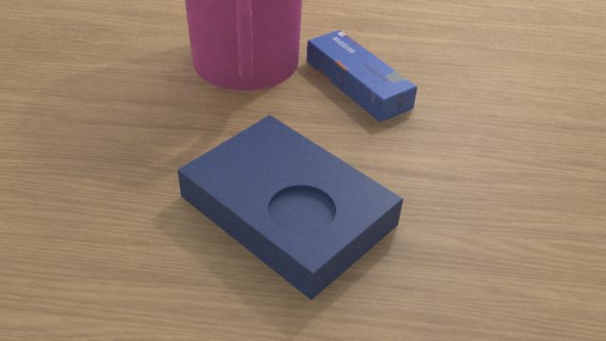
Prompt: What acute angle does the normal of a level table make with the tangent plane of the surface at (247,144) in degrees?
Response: 90 deg.

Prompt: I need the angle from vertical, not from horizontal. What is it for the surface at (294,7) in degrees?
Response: 1 deg.

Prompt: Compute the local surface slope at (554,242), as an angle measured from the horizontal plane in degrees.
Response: 0 deg.

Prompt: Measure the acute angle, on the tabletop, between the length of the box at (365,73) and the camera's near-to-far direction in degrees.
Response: 37 deg.

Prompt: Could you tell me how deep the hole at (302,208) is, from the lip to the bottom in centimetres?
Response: 0.5cm.

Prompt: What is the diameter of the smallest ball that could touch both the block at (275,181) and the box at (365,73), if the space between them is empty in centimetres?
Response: 7.3cm.

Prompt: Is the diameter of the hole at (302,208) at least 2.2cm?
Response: Yes.

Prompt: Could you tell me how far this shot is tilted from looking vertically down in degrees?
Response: 47 deg.

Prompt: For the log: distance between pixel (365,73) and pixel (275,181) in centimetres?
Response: 14.1cm.

